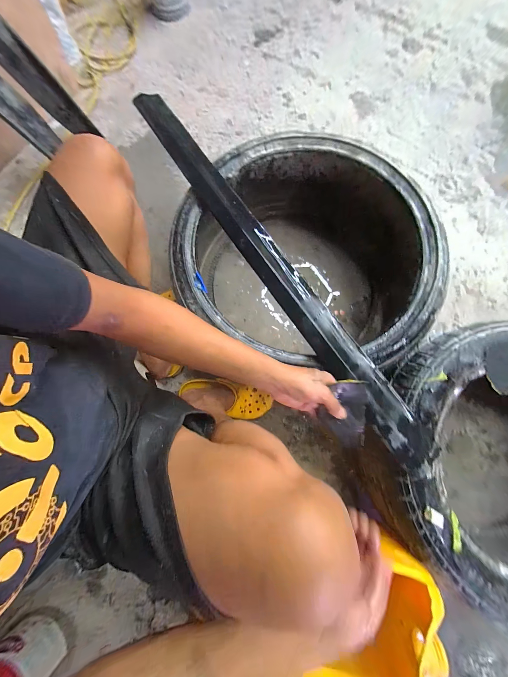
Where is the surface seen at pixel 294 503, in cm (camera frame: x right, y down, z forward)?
(3.5, 14.5, 20.7)

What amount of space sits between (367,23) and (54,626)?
2.34 m

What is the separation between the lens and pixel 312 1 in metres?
1.11

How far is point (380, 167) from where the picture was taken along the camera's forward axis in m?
0.57

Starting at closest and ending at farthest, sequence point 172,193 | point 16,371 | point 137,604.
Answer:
point 16,371, point 137,604, point 172,193

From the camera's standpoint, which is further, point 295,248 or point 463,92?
point 463,92

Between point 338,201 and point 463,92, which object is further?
point 463,92

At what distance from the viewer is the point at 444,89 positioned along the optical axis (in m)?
0.96

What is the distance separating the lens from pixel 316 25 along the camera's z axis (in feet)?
3.44

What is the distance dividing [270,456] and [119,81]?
145.3cm

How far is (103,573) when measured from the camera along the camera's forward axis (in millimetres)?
617

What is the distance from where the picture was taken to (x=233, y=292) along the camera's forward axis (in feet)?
2.55

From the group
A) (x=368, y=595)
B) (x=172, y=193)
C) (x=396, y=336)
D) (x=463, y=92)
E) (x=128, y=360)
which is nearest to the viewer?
(x=368, y=595)

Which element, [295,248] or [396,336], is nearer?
[396,336]

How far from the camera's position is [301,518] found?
0.20 metres

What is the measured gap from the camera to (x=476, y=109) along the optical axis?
3.000 ft

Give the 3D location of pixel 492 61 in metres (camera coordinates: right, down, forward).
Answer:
(0.981, -1.139, 0.970)

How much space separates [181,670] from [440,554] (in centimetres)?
44.7

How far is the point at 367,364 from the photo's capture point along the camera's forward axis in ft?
1.50

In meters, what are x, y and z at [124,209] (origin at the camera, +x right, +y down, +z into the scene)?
(-0.230, -0.229, 0.417)

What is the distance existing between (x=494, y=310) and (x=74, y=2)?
6.526 ft

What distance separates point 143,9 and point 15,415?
66.27 inches

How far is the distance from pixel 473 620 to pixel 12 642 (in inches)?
42.21
